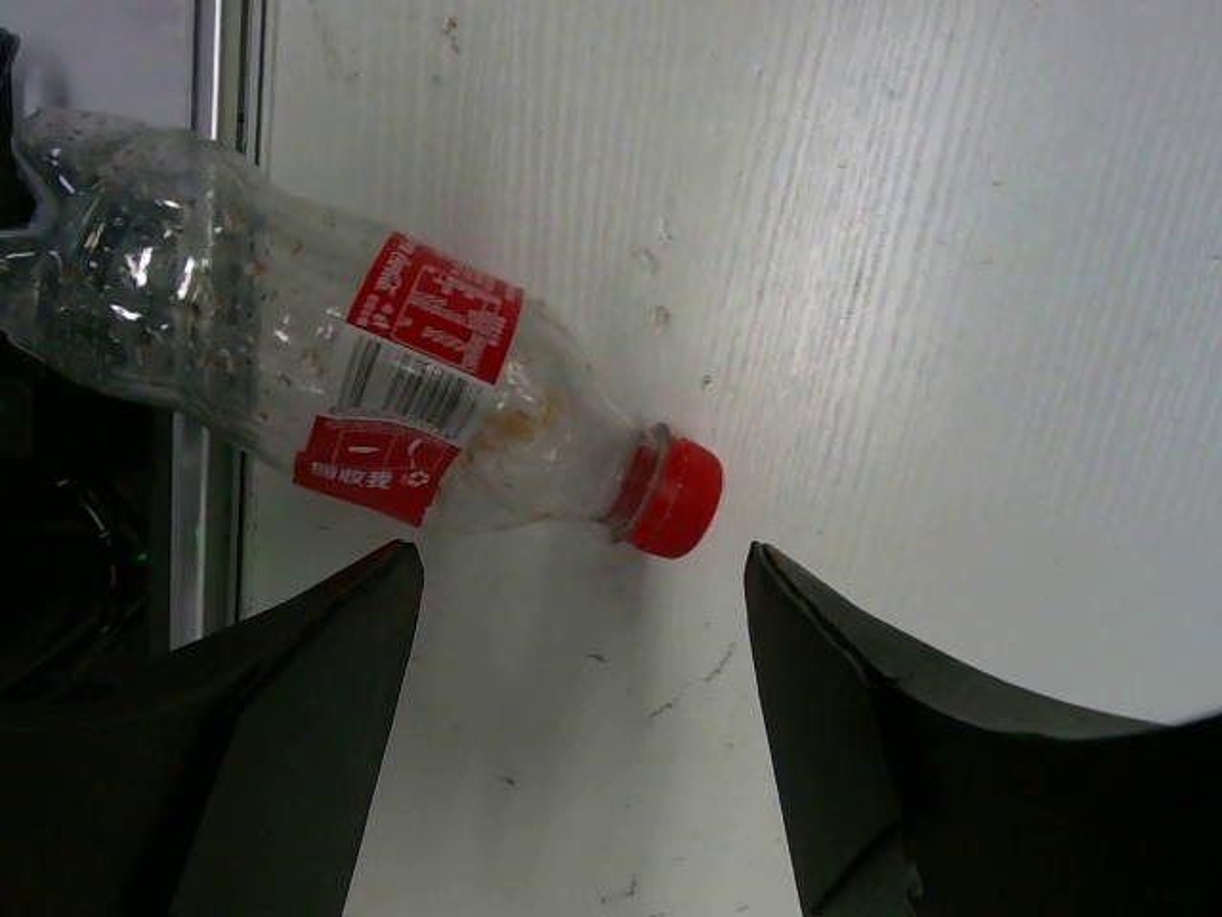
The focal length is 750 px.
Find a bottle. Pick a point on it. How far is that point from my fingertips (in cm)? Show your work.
Where the fingertips would meet: pixel (579, 553), depth ≈ 14.9 cm
Bottle: pixel (174, 287), depth ≈ 14.3 cm
Forward = object depth - fingertip depth = 14.3 - 14.9 = -0.6 cm
Right of the fingertips ≈ -7.8 cm
Down from the fingertips ≈ -5.2 cm
Straight-line distance = √(forward² + right² + down²) = √((-0.6)² + (-7.8)² + (-5.2)²) = 9.4 cm
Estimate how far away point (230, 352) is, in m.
0.145
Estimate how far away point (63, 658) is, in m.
0.188
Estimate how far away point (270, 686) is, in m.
0.085
